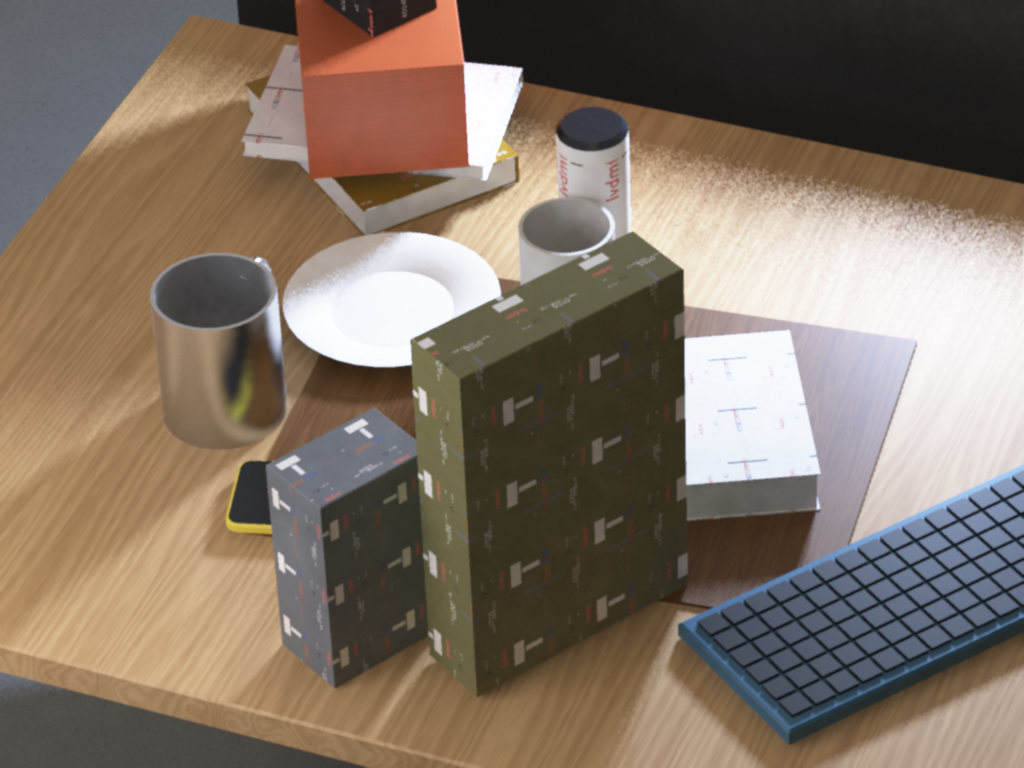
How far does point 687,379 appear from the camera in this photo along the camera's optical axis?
3.10 metres

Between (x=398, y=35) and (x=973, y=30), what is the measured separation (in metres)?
0.46

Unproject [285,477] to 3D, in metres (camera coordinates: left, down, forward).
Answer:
(0.148, 0.061, 2.840)

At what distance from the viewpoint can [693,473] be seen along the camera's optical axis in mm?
3021

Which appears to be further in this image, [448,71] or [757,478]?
[448,71]

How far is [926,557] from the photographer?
2975 mm

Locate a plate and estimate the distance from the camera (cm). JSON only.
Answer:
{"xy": [383, 294], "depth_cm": 323.8}

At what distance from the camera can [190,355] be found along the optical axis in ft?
10.05

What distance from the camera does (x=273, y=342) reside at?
308.8cm

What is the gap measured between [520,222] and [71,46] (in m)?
1.90

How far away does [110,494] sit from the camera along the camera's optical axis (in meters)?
3.08

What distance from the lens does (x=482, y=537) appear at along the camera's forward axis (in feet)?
9.25

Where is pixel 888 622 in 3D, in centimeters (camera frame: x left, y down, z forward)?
(-25.3, 16.1, 292.6)

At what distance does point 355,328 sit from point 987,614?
554mm

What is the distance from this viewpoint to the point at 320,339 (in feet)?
10.45

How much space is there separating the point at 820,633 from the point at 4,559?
0.57 metres

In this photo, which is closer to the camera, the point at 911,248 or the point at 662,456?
the point at 662,456
